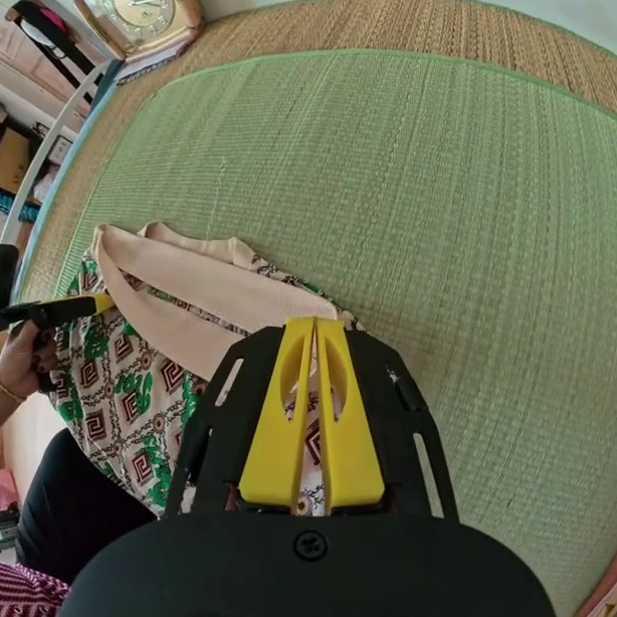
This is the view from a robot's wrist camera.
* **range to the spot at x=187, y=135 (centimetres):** 48.3
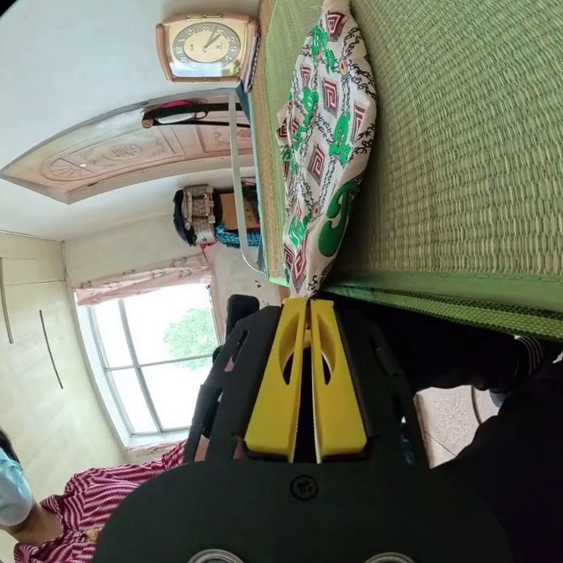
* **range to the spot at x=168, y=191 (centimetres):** 254.6
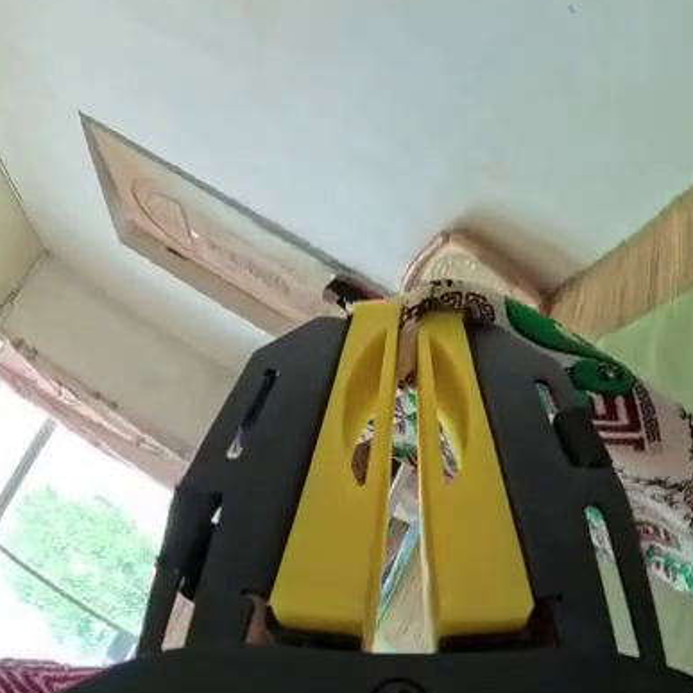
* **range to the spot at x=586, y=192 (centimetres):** 116.3
